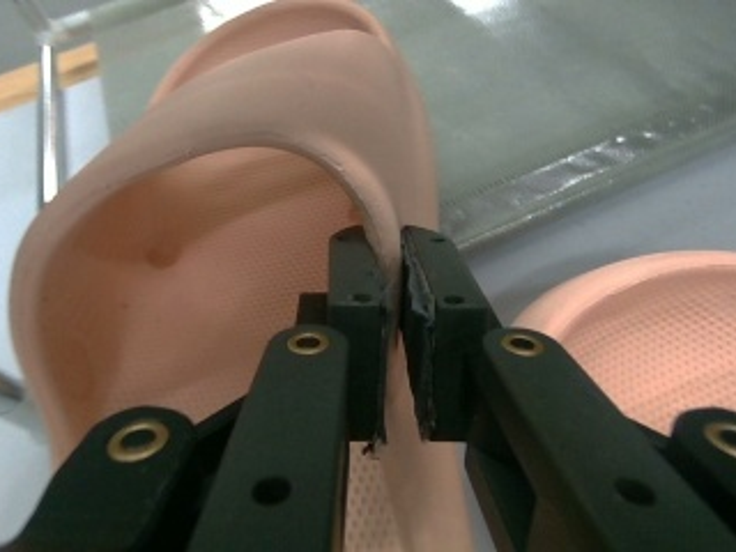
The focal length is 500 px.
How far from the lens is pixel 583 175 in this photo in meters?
0.183

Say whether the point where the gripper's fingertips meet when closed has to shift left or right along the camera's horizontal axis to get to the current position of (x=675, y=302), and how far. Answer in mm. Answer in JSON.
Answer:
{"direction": "right", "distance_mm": 59}

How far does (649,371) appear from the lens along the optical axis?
111mm

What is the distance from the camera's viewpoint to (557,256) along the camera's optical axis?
0.171 meters

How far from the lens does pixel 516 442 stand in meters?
0.063

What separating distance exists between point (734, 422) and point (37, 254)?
115 mm

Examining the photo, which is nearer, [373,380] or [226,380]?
[373,380]

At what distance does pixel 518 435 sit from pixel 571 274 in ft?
0.385

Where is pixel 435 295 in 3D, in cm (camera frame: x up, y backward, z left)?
(-0.3, -8.3, -1.1)

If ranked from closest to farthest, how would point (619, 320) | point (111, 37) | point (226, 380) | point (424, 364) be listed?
point (424, 364)
point (619, 320)
point (226, 380)
point (111, 37)

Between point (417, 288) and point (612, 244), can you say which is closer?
point (417, 288)

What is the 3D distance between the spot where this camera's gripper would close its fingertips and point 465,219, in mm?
76

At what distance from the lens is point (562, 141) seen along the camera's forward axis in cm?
19.7

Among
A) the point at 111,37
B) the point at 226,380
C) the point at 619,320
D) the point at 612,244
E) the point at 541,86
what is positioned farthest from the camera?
the point at 111,37

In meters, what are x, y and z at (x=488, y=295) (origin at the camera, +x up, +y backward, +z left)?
(-0.006, -0.167, -0.040)

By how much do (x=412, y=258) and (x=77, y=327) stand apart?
0.255 feet

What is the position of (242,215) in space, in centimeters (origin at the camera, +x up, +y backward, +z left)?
(1.9, -15.2, 3.9)

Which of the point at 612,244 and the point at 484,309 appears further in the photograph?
the point at 612,244

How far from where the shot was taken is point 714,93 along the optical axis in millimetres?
199

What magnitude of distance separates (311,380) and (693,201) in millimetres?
168

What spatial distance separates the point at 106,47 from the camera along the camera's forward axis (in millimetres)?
283

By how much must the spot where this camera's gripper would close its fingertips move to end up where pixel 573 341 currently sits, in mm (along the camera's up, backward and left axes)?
(-11, 8, -35)

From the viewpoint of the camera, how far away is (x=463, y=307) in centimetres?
8.0

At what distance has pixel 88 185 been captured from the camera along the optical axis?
92 millimetres

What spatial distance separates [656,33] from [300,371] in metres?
0.240

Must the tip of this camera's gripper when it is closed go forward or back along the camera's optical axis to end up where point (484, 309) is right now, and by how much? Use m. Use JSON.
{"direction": "back", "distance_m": 0.032}
